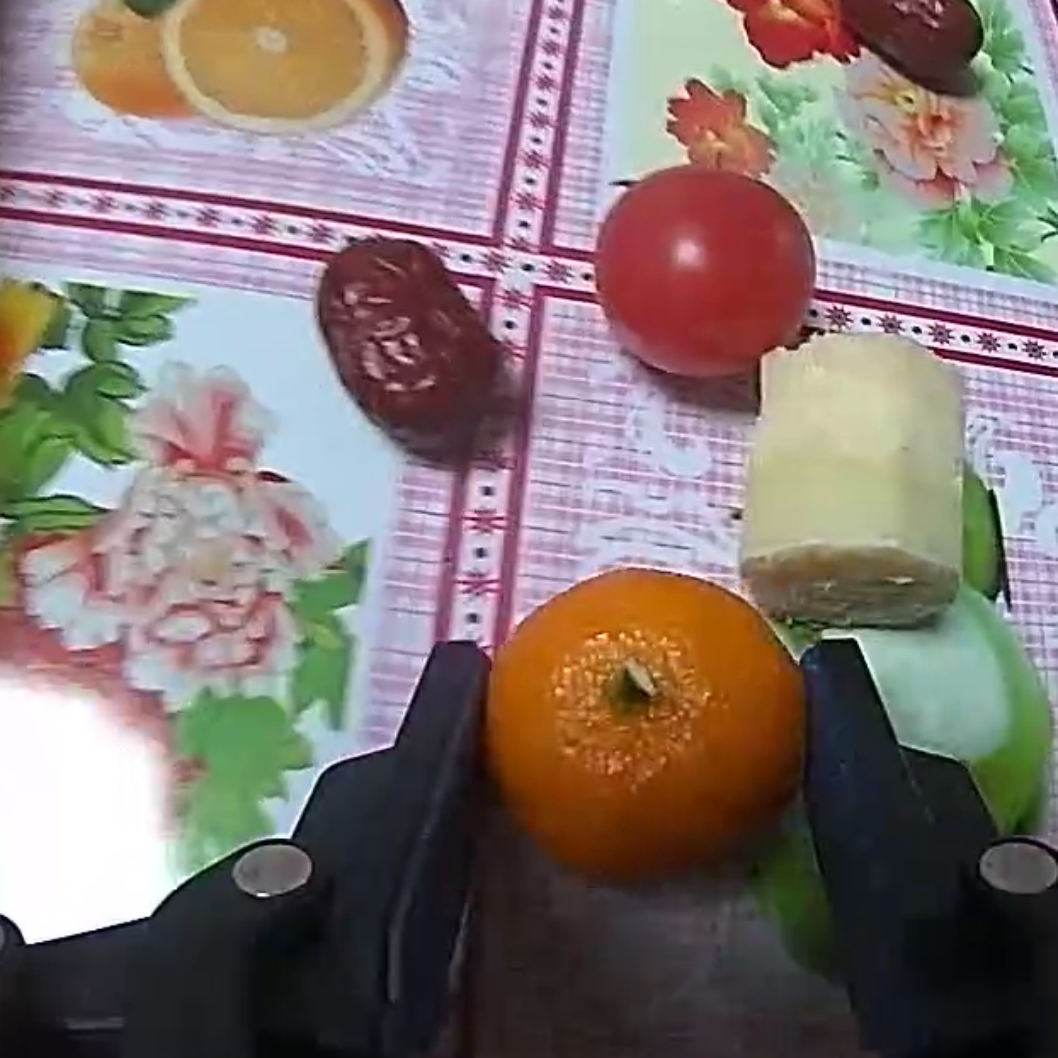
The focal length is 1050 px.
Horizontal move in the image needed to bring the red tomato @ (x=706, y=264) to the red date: left.
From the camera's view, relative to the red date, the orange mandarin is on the right.
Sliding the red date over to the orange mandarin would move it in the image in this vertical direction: down.
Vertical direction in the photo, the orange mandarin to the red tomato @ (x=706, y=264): up.
